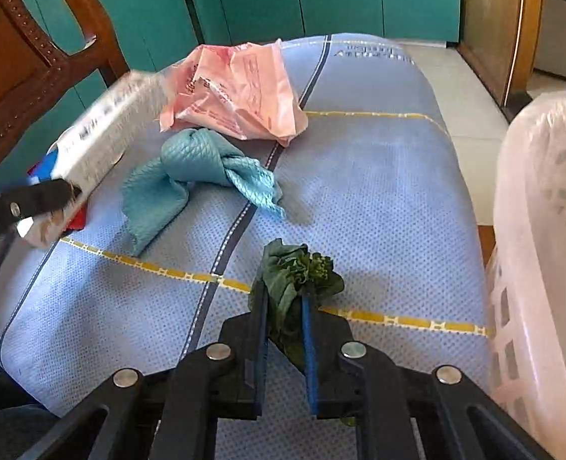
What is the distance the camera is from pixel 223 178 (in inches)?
7.13

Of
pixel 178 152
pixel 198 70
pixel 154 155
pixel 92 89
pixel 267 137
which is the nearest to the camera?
pixel 178 152

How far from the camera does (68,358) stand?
0.14 meters

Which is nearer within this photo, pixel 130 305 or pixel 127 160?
pixel 130 305

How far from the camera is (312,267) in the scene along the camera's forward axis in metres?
0.12

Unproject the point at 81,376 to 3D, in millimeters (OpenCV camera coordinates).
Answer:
(-111, 82, 129)

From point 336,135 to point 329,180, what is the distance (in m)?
0.05

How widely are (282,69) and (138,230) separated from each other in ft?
0.48

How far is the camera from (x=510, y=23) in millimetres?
675

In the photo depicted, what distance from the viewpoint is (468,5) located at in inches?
38.99

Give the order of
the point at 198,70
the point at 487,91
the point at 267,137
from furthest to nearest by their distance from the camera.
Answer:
the point at 487,91 > the point at 198,70 > the point at 267,137

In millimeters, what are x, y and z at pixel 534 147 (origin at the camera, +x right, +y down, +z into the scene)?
(120, -38, 106)

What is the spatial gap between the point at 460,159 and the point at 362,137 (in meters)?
0.76

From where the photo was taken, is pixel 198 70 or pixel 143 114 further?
pixel 198 70

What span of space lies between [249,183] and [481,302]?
0.454 ft

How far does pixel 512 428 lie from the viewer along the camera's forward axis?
45mm

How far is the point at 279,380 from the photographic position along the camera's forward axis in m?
0.12

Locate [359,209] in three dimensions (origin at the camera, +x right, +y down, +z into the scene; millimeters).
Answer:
(42, -11, 164)

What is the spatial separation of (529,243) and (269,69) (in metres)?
0.20

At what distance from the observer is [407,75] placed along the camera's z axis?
251 millimetres

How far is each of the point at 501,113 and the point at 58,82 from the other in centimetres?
128.2

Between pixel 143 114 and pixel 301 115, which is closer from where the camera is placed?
pixel 143 114

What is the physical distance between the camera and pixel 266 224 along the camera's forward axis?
0.17 metres
